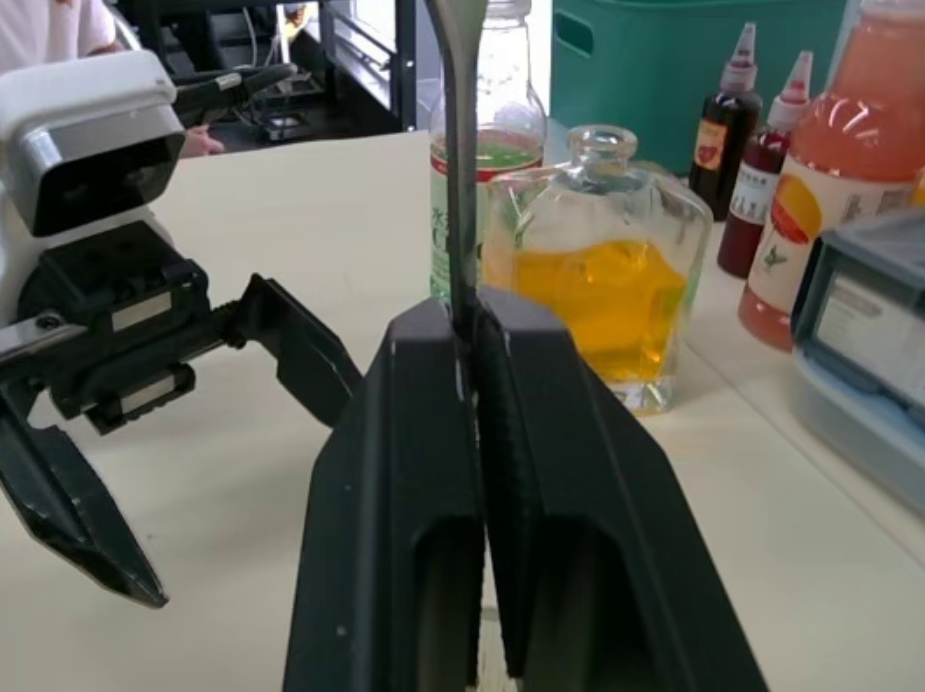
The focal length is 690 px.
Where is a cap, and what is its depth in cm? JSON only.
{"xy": [738, 79], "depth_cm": 47.2}
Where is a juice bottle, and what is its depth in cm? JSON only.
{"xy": [862, 142], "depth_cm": 33.3}
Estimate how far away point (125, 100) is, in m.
0.177
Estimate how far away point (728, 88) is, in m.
0.479
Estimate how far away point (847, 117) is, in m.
0.338
